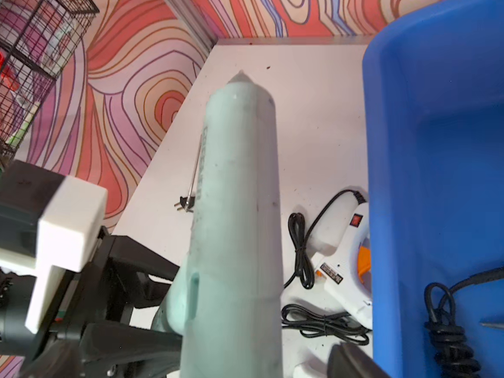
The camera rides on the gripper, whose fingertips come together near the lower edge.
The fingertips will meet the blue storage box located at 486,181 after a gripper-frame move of 29.2 cm to the right, 3.8 cm down and 22.0 cm forward.
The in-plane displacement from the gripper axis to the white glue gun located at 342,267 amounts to 15.3 cm to the right and 13.3 cm down.
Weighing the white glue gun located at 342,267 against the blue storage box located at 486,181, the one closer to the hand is the white glue gun.
